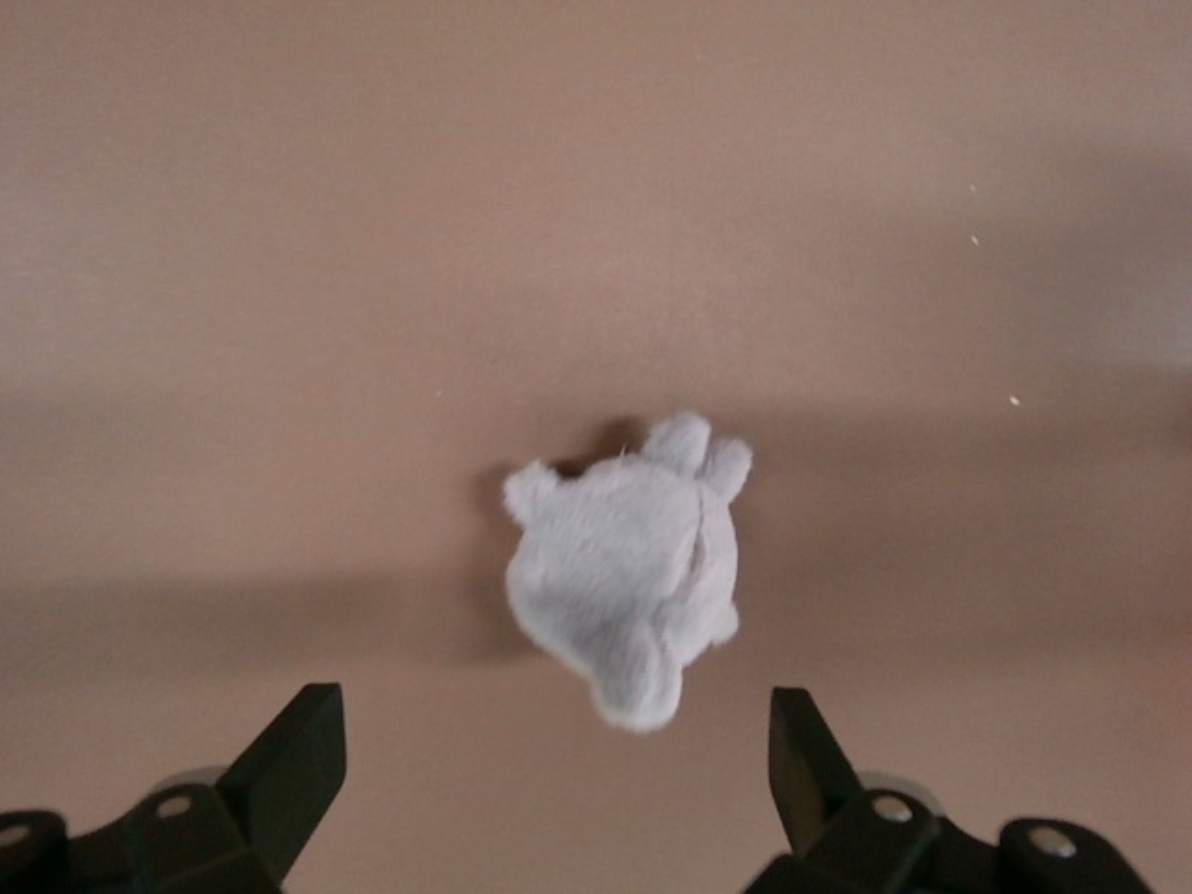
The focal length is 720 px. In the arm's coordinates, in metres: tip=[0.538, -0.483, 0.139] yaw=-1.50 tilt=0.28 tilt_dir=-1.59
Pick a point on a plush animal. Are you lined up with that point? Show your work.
Plush animal: pixel (628, 576)
Where the gripper would land: (483, 571)
Offset right in the picture: about 0.044 m
Offset up in the picture: about 0.010 m
Picture right, in the arm's axes = (cos(yaw), sin(yaw)) = (cos(-1.50), sin(-1.50)) = (0.071, -0.997)
Picture up, in the arm's axes = (-sin(yaw), cos(yaw)) = (0.997, 0.071)
Move = offset right * picture right + offset up * picture up = 0.044 * (0.071, -0.997) + 0.010 * (0.997, 0.071) = (0.013, -0.043) m
Target = tip + move = (0.538, -0.483) + (0.013, -0.043) = (0.551, -0.526) m
Length of the move = sqrt(0.013^2 + (-0.043)^2) = 0.045 m
Lined up (within 0.02 m)? 0.045 >= 0.02, so no
